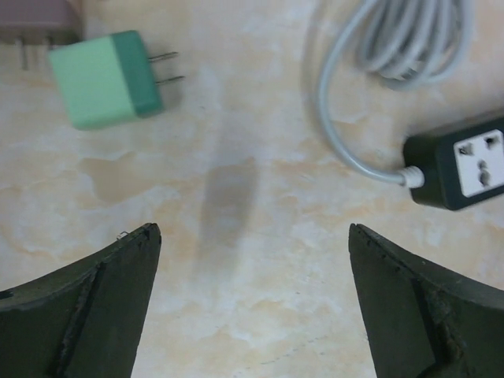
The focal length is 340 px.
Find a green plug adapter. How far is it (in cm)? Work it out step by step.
Position in the image: (102, 72)
Opposite edges: (108, 36), (129, 121)
Span in pixels = √((129 - 108)² + (121 - 36)²) = 88 px
Actual span ≈ 4.2 cm
Depth = focal length · actual span / span in pixels = 340 · 4.2 / 88 = 16.2 cm
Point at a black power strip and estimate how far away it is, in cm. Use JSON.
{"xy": [483, 157], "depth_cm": 20.6}
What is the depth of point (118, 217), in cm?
20.0
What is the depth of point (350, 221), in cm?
22.8
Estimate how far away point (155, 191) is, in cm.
20.3
